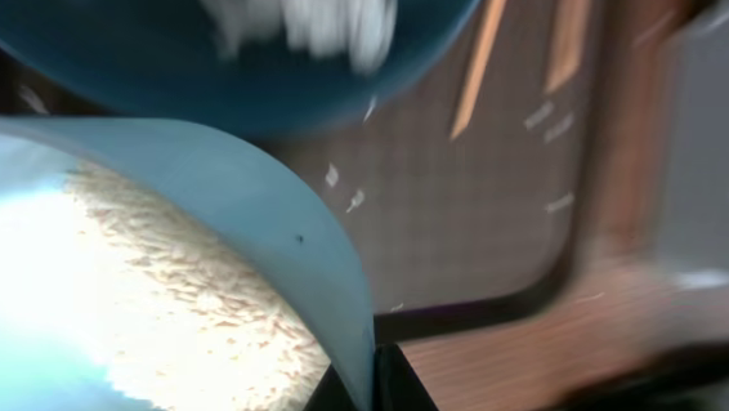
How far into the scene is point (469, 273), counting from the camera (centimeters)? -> 24.9 centimeters
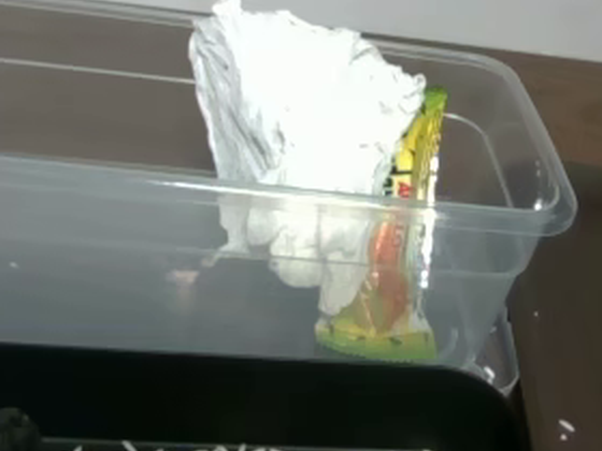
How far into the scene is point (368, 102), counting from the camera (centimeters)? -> 31.5 centimeters
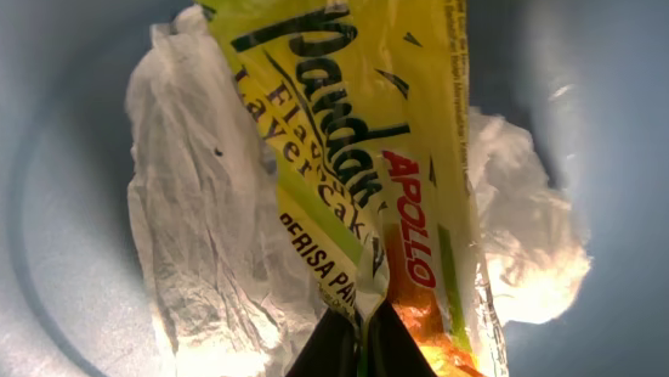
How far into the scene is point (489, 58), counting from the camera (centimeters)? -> 8.7 centimeters
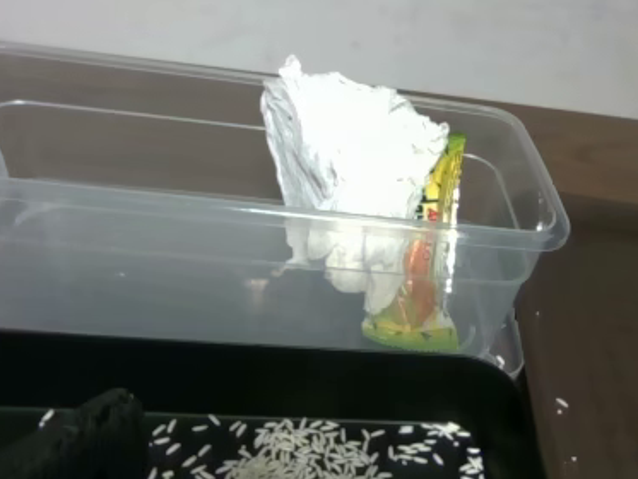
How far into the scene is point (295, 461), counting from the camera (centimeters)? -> 25.4 centimeters
